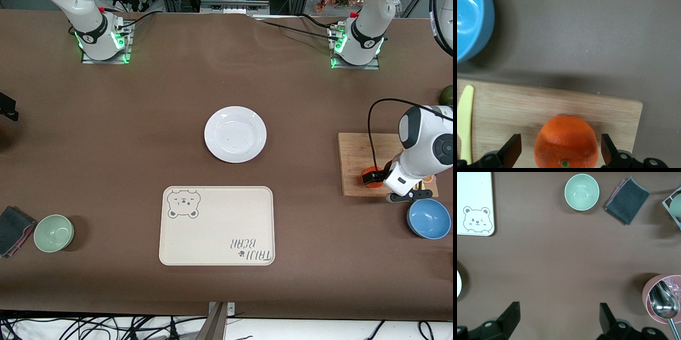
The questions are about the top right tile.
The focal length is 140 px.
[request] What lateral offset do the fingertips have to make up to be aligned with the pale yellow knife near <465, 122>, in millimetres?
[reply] 135 millimetres left
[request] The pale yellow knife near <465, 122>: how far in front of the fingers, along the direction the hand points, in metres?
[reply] 0.024 metres
